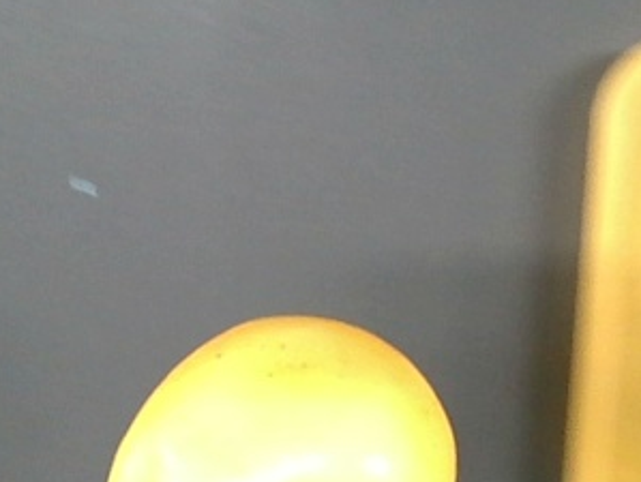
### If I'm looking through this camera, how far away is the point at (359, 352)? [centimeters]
The camera is 15.5 centimeters from the point at (359, 352).

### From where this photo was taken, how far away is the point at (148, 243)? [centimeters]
Estimated at 42.6 centimeters.

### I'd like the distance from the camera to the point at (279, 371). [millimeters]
Roughly 148 millimeters from the viewpoint.

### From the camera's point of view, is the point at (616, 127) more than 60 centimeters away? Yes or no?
No.

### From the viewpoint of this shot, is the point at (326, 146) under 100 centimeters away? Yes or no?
Yes.

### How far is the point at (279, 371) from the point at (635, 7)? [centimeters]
It comes to 32.3 centimeters.

